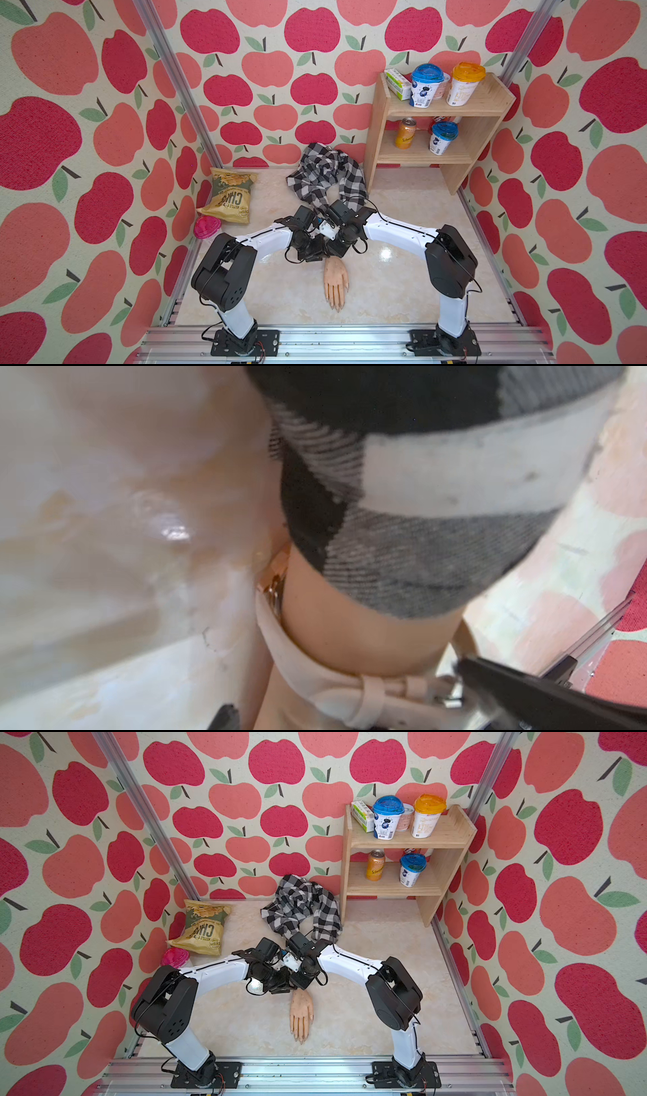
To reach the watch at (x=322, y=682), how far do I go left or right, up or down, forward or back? Right 0.004 m, then up 0.018 m, then back 0.003 m
